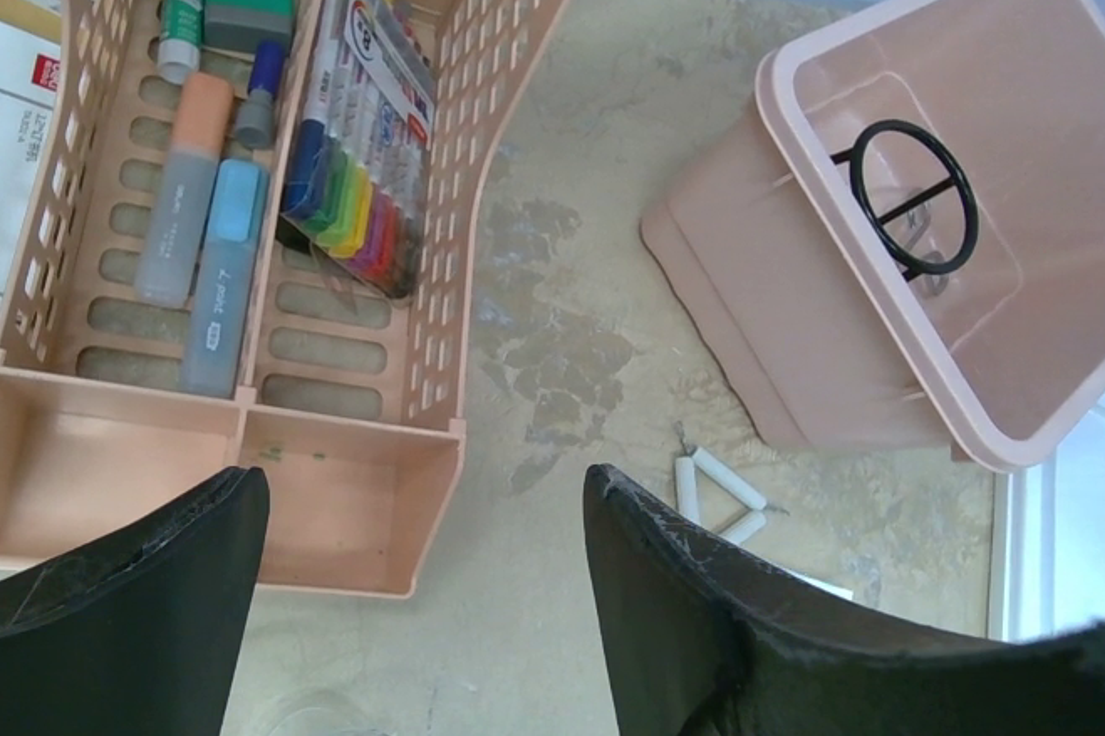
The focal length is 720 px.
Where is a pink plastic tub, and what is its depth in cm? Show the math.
Pixel: (876, 361)
Opposite edges: (817, 33), (1060, 438)
Apparent size = sqrt((1060 - 817)**2 + (438 - 33)**2) = 472 px
Physical size ~ 21.0 cm
Depth = focal length * physical size / apparent size = 720 * 21.0 / 472 = 32.0 cm
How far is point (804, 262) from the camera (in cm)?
34.0
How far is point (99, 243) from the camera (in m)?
0.33
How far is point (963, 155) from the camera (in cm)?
50.8
